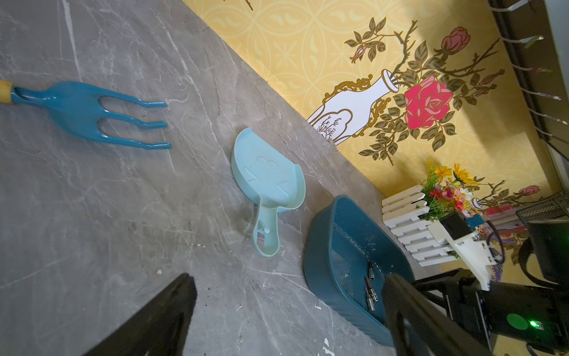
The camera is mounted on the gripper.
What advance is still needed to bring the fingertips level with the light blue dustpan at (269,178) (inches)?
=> Looks like 9.4 inches.
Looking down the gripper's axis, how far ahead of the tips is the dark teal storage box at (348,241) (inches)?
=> I'd say 9.6 inches.
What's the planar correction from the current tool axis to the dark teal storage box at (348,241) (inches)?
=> Shift 5.1 inches to the right and 8.5 inches down.
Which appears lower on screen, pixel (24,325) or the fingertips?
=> Pixel (24,325) is lower in the picture.
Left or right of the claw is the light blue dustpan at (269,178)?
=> Pretty sure it's left.
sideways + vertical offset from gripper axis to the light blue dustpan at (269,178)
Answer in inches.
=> In the end effector's frame, pointing the fingers straight at the light blue dustpan at (269,178) calls for a shift of 1.1 inches to the left and 3.0 inches down.
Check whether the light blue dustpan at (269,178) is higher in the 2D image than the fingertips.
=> Yes.
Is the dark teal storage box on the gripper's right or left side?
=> I'd say right.
